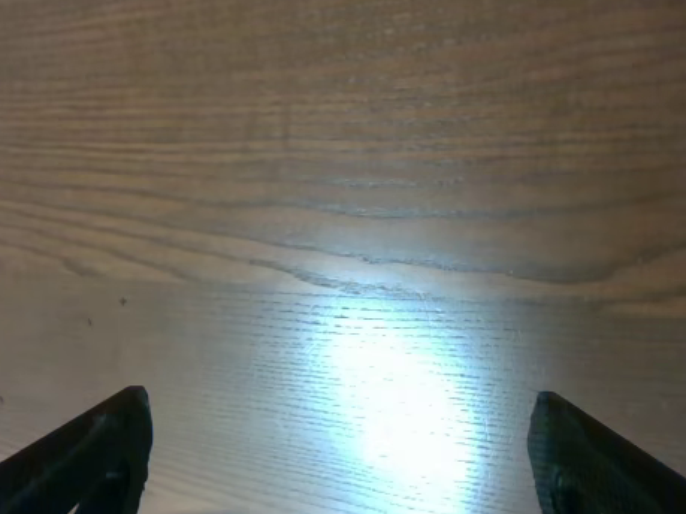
Determine whether the spot at (637, 336) is located at a distance greater than 10 centimeters from the camera. True or false? -> true
What's the depth of the spot at (664, 151) in this frame (cm)? Number only. -> 21.8
What's the depth of the spot at (227, 118) in this frame (cm)? Number only. -> 27.6
Which of these two is further from the camera: the spot at (378, 129), the spot at (150, 347)? -> spot at (150, 347)
What's the depth of the spot at (209, 401) in this frame (cm)? Number only. -> 33.9
quick q: the spot at (310, 425) under 67 centimeters from the cam? True or false? -> true
In the actual world, the spot at (378, 129) is how far from the spot at (227, 118) (cm)? Number only. -> 8.9
